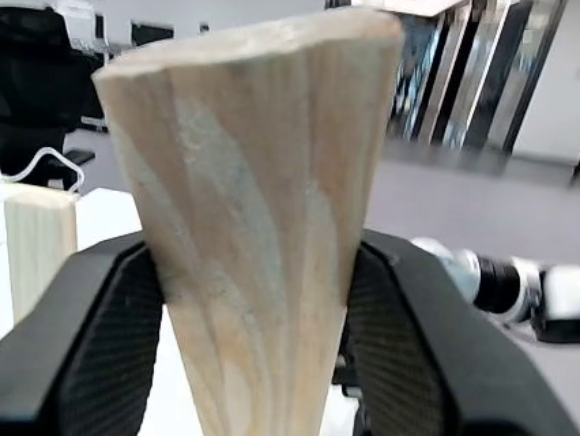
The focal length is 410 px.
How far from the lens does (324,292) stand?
8.4 centimetres

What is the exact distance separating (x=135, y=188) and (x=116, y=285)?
17 millimetres

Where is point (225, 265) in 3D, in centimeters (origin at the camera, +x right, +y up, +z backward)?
(-1.2, -0.9, -7.6)

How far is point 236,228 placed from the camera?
7.2 cm

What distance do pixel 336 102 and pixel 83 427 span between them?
0.06 meters

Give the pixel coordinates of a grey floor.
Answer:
(513, 215)

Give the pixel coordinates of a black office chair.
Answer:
(30,59)

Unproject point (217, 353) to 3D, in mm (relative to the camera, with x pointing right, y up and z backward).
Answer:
(-16, -30, -89)

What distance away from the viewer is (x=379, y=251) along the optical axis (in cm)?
7.7

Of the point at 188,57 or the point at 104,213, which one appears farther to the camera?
the point at 104,213

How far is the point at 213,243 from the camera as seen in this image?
0.242 ft

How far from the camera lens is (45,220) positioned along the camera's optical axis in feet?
0.75

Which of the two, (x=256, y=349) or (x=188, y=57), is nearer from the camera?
(x=188, y=57)

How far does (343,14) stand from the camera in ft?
0.21

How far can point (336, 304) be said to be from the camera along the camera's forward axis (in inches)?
3.47

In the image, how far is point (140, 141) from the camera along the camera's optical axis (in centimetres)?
6.6

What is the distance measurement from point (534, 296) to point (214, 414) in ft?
1.43

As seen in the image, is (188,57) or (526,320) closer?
(188,57)

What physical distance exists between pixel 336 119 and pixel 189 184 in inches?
1.04
